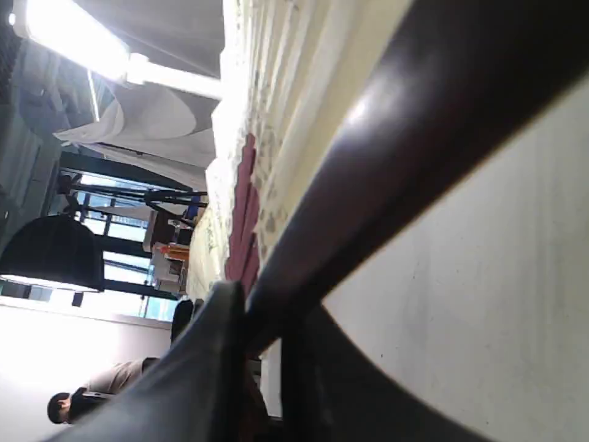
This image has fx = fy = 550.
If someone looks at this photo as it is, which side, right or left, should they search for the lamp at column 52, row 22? Left
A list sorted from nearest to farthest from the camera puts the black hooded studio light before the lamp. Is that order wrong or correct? Wrong
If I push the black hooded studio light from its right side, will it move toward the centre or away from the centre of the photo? Away from the centre
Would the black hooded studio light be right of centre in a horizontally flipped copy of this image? Yes
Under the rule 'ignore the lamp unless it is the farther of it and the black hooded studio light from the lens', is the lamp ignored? Yes
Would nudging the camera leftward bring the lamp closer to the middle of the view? Yes
